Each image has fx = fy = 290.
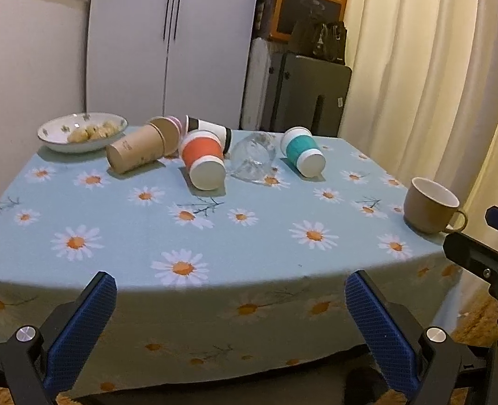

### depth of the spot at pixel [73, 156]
47.4 cm

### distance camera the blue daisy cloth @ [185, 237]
34.3 cm

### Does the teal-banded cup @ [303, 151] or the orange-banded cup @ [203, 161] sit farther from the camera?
The teal-banded cup

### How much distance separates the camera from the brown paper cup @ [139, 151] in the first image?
44.5 cm

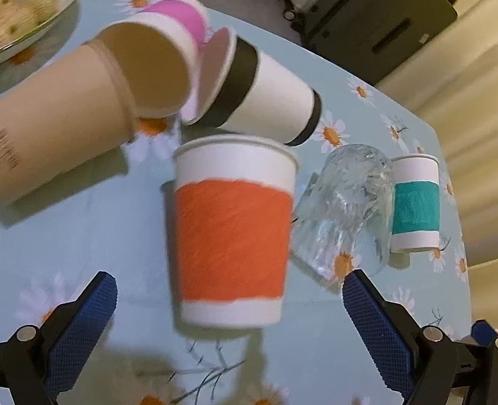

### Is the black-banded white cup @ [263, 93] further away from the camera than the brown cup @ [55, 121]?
Yes

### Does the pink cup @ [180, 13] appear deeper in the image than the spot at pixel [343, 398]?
No

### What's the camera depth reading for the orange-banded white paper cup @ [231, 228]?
13.8 cm

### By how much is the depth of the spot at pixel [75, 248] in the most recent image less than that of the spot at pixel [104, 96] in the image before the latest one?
140.0 cm

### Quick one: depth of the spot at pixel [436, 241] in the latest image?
24.5 cm

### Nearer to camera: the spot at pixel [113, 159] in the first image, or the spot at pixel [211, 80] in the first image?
The spot at pixel [113, 159] in the first image

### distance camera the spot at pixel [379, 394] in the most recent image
21.5 cm

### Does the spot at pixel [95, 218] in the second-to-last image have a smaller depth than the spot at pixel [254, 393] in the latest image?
No

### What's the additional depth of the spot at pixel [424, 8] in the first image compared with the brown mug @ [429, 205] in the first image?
45.1 cm

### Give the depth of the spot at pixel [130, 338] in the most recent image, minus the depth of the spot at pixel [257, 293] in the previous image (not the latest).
-16.4 cm

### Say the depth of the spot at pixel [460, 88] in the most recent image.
82.0 cm

